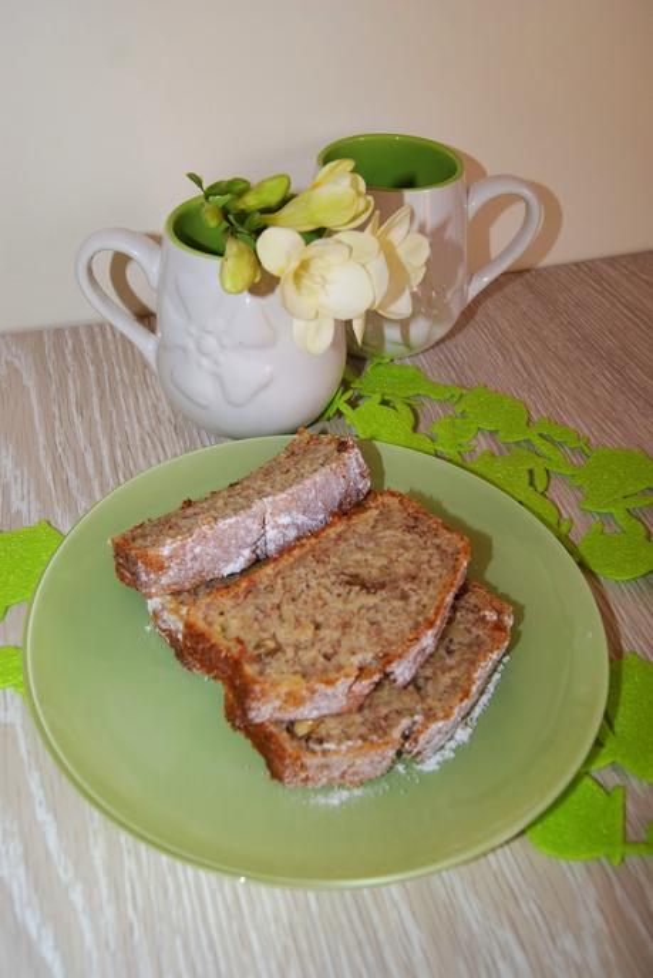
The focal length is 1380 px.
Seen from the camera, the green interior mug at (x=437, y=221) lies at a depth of 60 centimetres.
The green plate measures 20 centimetres across.
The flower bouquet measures 10 centimetres across.
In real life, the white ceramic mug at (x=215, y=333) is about 12 centimetres long.
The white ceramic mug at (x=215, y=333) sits 56 centimetres from the camera.
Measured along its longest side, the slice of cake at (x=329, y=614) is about 10 centimetres.
